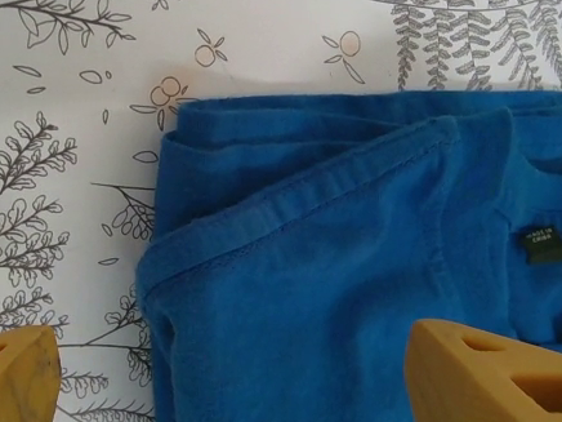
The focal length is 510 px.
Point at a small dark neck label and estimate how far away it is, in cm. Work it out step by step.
Pixel: (543, 243)
Opposite edges: (541, 228), (545, 263)
Span in pixels = √((545 - 541)² + (263 - 228)²) = 35 px
Actual span ≈ 1.4 cm
Depth = focal length · actual span / span in pixels = 510 · 1.4 / 35 = 20.4 cm
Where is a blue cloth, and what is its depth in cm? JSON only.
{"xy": [325, 222], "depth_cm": 13.2}
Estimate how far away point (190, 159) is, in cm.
12.4
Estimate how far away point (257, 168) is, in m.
0.132
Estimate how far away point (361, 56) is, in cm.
16.3
